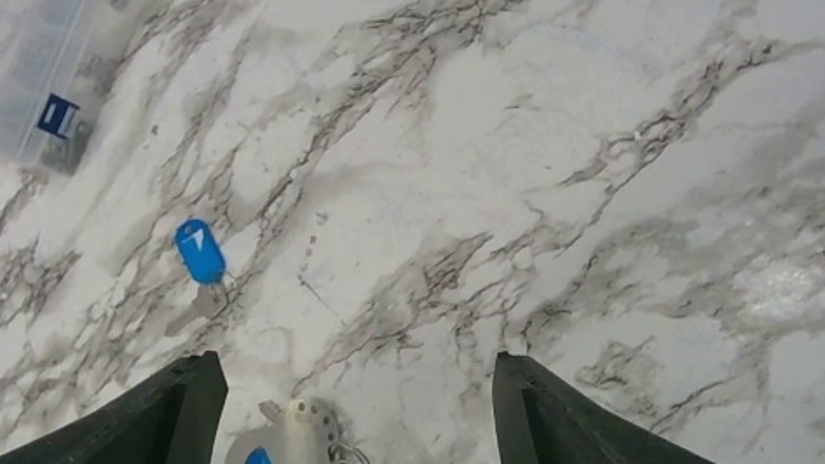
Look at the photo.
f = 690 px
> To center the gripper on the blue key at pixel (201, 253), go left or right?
left
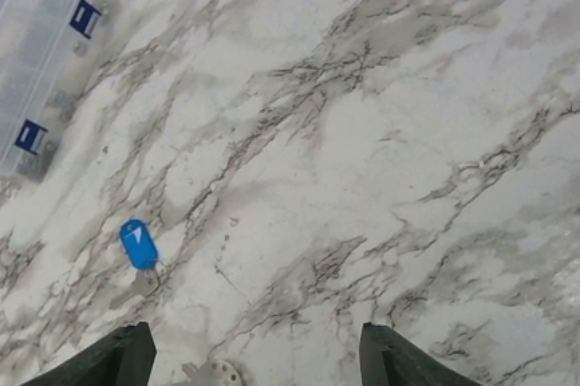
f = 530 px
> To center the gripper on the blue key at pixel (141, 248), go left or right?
left
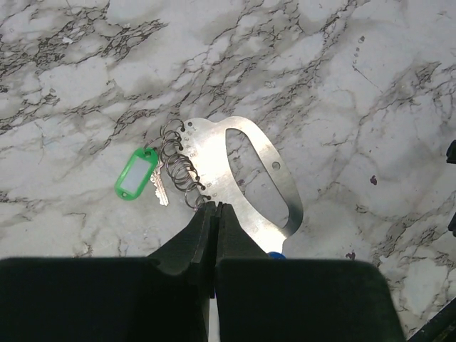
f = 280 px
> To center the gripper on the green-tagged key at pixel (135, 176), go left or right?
left
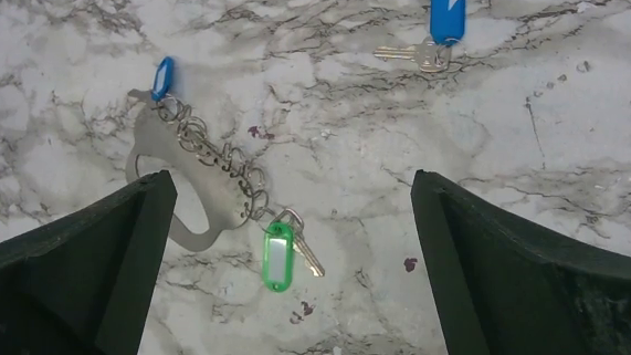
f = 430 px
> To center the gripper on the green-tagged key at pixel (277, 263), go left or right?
left
